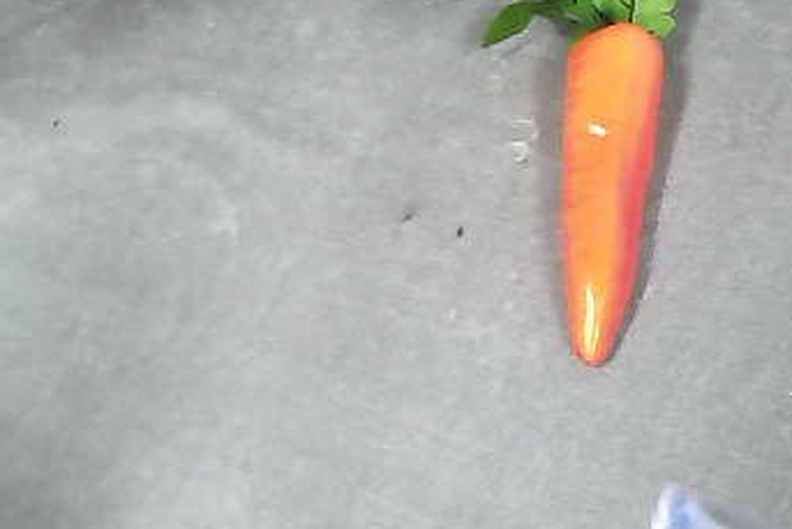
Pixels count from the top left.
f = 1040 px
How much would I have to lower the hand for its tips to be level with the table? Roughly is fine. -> 243 mm.
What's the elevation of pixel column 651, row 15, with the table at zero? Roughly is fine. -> 24 mm.
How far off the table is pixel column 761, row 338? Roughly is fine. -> 0 mm.
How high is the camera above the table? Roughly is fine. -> 370 mm.
